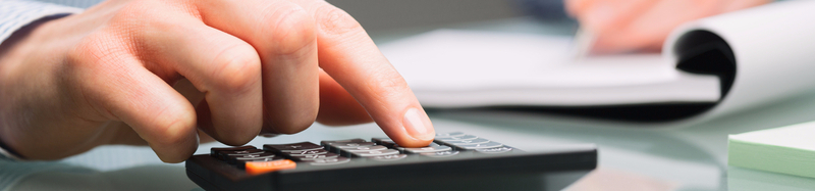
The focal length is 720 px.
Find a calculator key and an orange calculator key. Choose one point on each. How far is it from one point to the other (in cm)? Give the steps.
Calculator key: at (291, 147), depth ≈ 24.3 cm
Orange calculator key: at (269, 165), depth ≈ 19.7 cm
Difference in the image plane ≈ 0.2 cm
Depth difference = 24.3 − 19.7 = 4.6 cm
Straight-line distance = √(difference in the image plane² + depth difference²) = √(0.2² + 4.6²) = 4.6 cm
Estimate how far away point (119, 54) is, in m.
0.232
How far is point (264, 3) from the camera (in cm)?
23.8
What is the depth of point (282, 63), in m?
0.234
